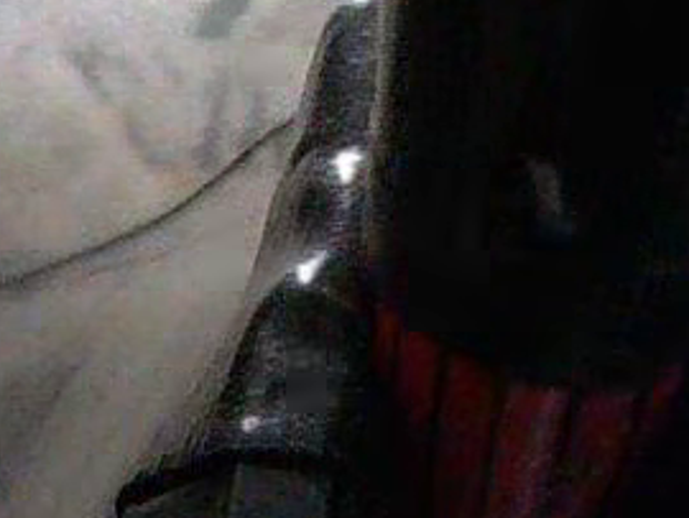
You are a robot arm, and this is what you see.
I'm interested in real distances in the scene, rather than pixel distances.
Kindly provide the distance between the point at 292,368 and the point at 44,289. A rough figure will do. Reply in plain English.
Best guess: 1003 millimeters.
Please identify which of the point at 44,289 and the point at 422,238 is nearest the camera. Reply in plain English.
Should be the point at 422,238.
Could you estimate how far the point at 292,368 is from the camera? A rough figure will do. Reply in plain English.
Approximately 67 millimeters.
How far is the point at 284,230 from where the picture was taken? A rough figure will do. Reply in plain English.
It's about 78 millimeters away.
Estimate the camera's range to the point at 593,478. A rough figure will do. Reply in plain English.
Estimated at 70 millimeters.
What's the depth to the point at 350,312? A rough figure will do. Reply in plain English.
71 millimeters, roughly.
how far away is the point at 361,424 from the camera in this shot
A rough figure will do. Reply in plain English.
66 millimeters or so.
